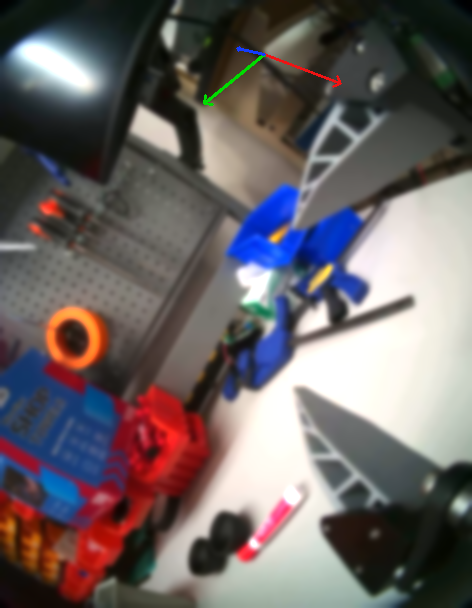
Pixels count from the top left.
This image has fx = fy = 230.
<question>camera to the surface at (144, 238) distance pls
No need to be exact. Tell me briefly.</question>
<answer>484mm or so.</answer>
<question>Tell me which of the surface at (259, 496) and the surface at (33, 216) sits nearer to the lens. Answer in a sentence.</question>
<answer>The surface at (259, 496) is nearer the lens.</answer>
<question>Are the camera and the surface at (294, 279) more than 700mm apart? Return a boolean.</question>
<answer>false</answer>
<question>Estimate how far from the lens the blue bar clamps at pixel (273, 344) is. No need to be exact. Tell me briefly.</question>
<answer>Depth: 387mm.</answer>
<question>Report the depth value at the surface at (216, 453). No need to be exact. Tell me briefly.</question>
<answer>Around 424mm.</answer>
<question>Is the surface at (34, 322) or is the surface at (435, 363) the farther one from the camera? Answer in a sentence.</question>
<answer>The surface at (34, 322) is further.</answer>
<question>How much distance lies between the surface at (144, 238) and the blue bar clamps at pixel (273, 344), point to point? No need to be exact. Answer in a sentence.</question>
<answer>My estimate is 350mm.</answer>
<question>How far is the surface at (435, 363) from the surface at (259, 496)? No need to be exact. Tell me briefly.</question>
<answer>Best guess: 263mm.</answer>
